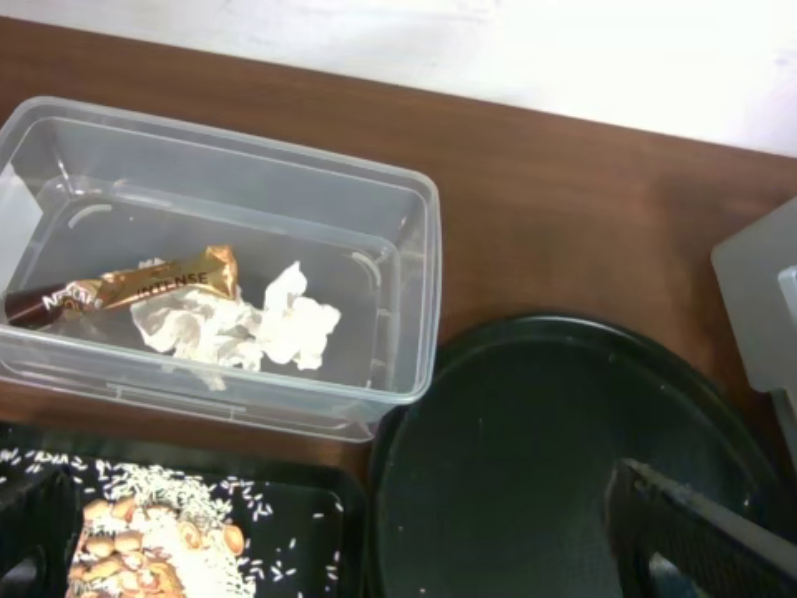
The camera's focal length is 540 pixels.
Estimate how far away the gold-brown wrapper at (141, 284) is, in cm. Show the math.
Actual span ≈ 16.4 cm
Edge pixels: (6, 305), (236, 270)
Span in pixels = sqrt((236 - 6)^2 + (305 - 270)^2) = 233 px
Depth = focal length * actual span / span in pixels = 540 * 16.4 / 233 = 38.0 cm
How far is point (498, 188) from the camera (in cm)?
57.1
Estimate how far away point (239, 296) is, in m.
0.417
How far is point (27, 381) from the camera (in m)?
0.395
